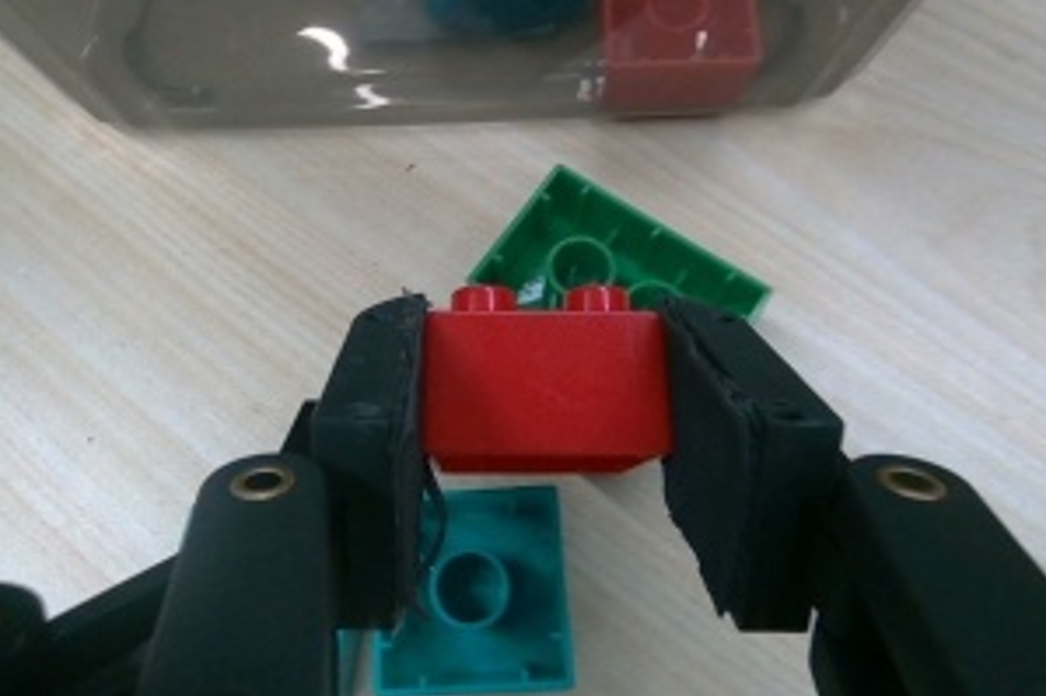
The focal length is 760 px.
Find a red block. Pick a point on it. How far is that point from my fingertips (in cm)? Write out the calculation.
Where the fingertips would meet: pixel (537, 366), depth ≈ 11.2 cm
Red block: pixel (543, 379), depth ≈ 9.3 cm
Forward = object depth - fingertip depth = 9.3 - 11.2 = -1.9 cm
Right of the fingertips ≈ -0.1 cm
Down from the fingertips ≈ 0.0 cm
Distance = √(forward² + right² + down²) = √((-1.9)² + (-0.1)² + 0.0²) = 1.9 cm
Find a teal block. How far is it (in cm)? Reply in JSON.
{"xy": [481, 641], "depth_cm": 12.5}
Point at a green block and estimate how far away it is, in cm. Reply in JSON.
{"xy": [578, 239], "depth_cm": 14.5}
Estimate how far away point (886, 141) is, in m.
0.179
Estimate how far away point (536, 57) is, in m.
0.187
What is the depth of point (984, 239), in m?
0.168
